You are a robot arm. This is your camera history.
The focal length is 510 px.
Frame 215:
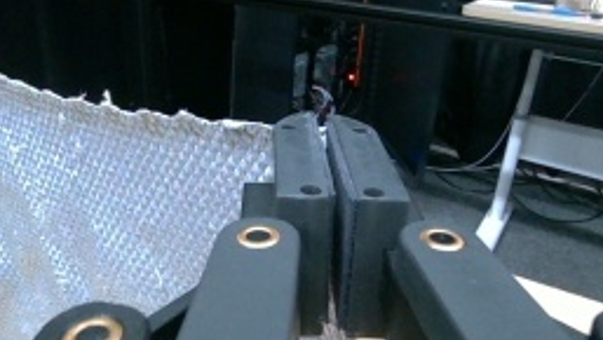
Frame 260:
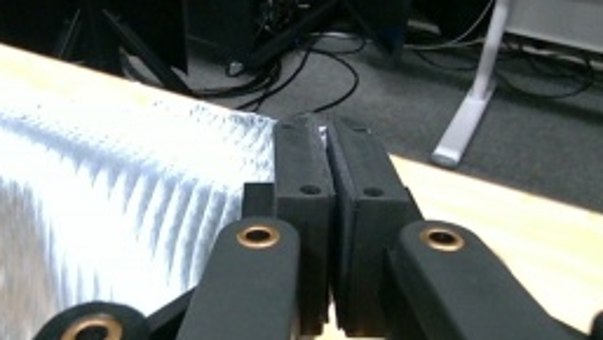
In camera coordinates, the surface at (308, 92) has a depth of 1629 millimetres.
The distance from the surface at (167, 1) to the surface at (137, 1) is 104 millimetres.
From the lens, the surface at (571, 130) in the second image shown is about 1485 millimetres away.
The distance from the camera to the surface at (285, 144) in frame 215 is 98 millimetres.
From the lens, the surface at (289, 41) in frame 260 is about 1727 millimetres away.
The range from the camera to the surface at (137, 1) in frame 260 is 1399 millimetres.
